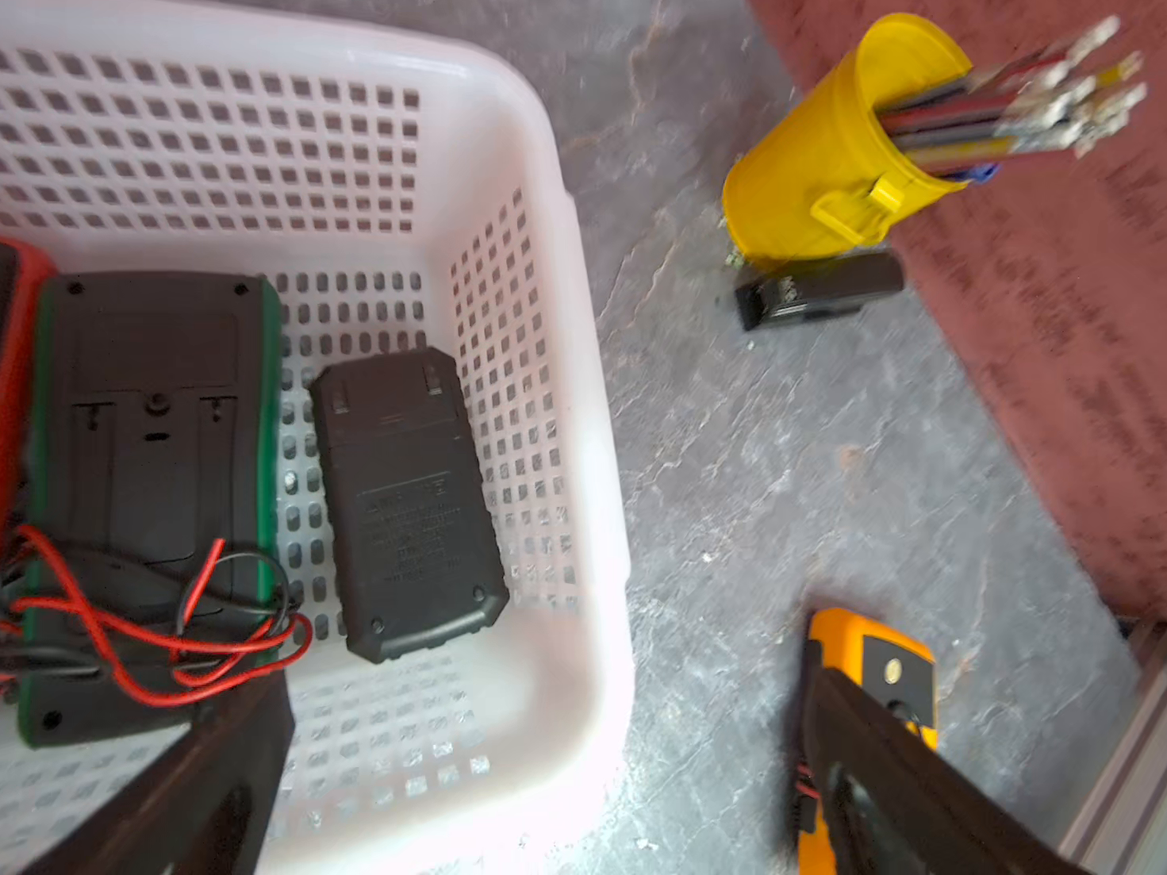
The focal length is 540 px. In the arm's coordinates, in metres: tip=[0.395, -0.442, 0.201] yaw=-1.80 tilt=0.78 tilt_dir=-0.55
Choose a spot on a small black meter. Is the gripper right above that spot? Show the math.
Small black meter: at (404, 499)
Where the gripper would land: (450, 616)
Gap right in the picture ≈ -0.020 m
Gap up in the picture ≈ 0.043 m
Picture right, in the arm's axes = (cos(yaw), sin(yaw)) = (cos(-1.80), sin(-1.80)) = (-0.227, -0.974)
Picture up, in the arm's axes = (-sin(yaw), cos(yaw)) = (0.974, -0.227)
Move = gap right × picture right + gap up × picture up = -0.020 × (-0.227, -0.974) + 0.043 × (0.974, -0.227) = (0.046, 0.010) m
Goal = tip + move = (0.395, -0.442) + (0.046, 0.010) = (0.441, -0.432) m
Length of the move = √(0.046² + 0.010²) = 0.047 m
Lined up (within 0.02 m)? 0.047 ≥ 0.02, so no
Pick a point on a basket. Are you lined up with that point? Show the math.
Basket: at (199, 29)
Where the gripper would land: (450, 616)
Gap right in the picture ≈ -0.101 m
Gap up in the picture ≈ 0.188 m
Picture right, in the arm's axes = (cos(yaw), sin(yaw)) = (cos(-1.80), sin(-1.80)) = (-0.227, -0.974)
Picture up, in the arm's axes = (-sin(yaw), cos(yaw)) = (0.974, -0.227)
Move = gap right × picture right + gap up × picture up = -0.101 × (-0.227, -0.974) + 0.188 × (0.974, -0.227) = (0.206, 0.056) m
Goal = tip + move = (0.395, -0.442) + (0.206, 0.056) = (0.601, -0.386) m
Length of the move = √(0.206² + 0.056²) = 0.213 m
Lined up (within 0.02 m)? 0.213 ≥ 0.02, so no
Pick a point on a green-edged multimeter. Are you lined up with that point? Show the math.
Green-edged multimeter: at (149, 435)
Where the gripper would land: (450, 616)
Gap right in the picture ≈ -0.120 m
Gap up in the picture ≈ 0.065 m
Picture right, in the arm's axes = (cos(yaw), sin(yaw)) = (cos(-1.80), sin(-1.80)) = (-0.227, -0.974)
Picture up, in the arm's axes = (-sin(yaw), cos(yaw)) = (0.974, -0.227)
Move = gap right × picture right + gap up × picture up = -0.120 × (-0.227, -0.974) + 0.065 × (0.974, -0.227) = (0.091, 0.102) m
Goal = tip + move = (0.395, -0.442) + (0.091, 0.102) = (0.486, -0.340) m
Length of the move = √(0.091² + 0.102²) = 0.137 m
Lined up (within 0.02 m)? 0.137 ≥ 0.02, so no
